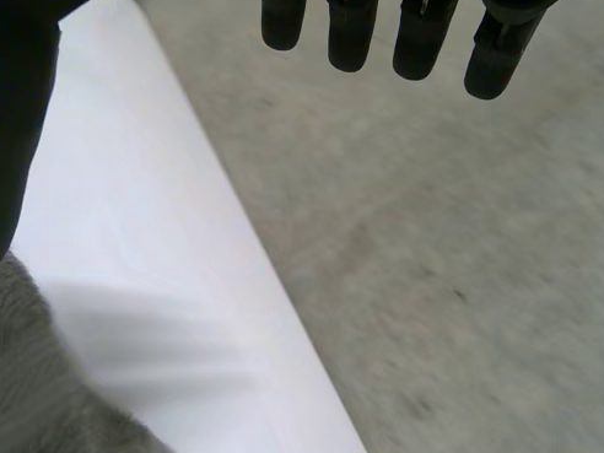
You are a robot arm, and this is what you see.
Would you say the surface at (131, 389) lies more than 0.2 m from where the camera is? (yes/no)

yes

What is the depth value of the surface at (355, 279)?

roughly 0.557 m

Compare the depth of the surface at (187, 219) and the surface at (446, 107); which is closer to the camera?

the surface at (187, 219)

From the camera's viewpoint, is the surface at (120, 413) closer in than the surface at (95, 71)? (yes/no)

yes

depth of the surface at (486, 122)

roughly 0.534 m

